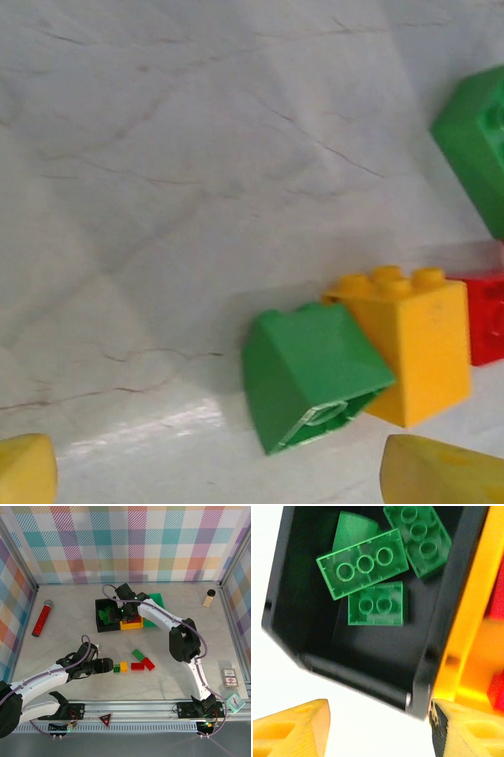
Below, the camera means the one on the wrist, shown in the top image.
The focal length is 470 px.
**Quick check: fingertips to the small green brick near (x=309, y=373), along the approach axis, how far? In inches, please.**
1.3 inches

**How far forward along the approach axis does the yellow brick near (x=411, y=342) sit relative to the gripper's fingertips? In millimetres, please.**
45 millimetres

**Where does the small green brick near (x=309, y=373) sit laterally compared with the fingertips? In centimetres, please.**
2.5 centimetres to the right

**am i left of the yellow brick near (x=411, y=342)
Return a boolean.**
true

